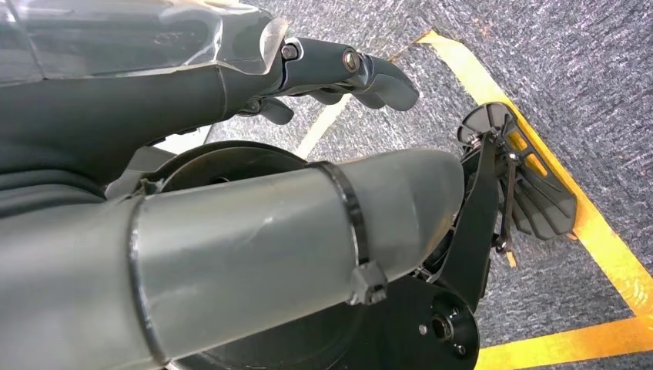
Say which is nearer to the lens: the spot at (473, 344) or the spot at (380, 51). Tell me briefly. The spot at (473, 344), it seems.
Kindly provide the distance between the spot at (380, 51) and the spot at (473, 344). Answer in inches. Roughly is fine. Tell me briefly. About 23 inches, straight-line.
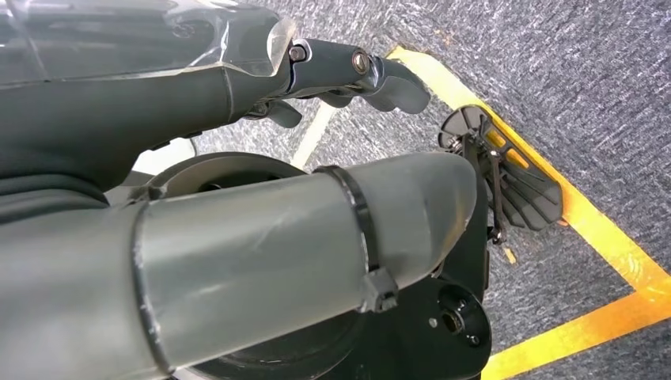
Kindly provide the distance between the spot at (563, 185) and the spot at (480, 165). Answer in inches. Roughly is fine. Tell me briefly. About 5 inches, straight-line.
